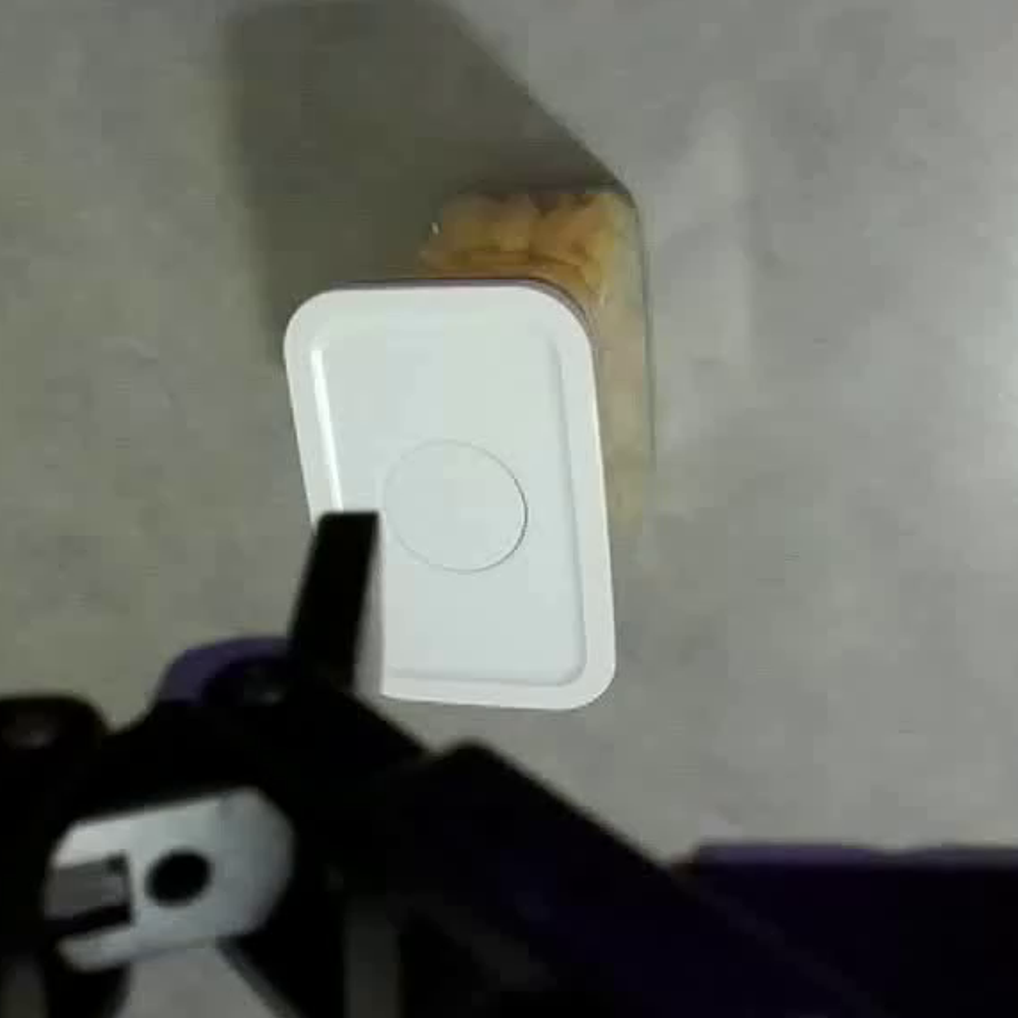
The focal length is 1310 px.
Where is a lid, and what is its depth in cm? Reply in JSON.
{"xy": [440, 369], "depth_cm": 43.0}
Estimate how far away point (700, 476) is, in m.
0.60
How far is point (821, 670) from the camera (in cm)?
62.6
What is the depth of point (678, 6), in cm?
52.0
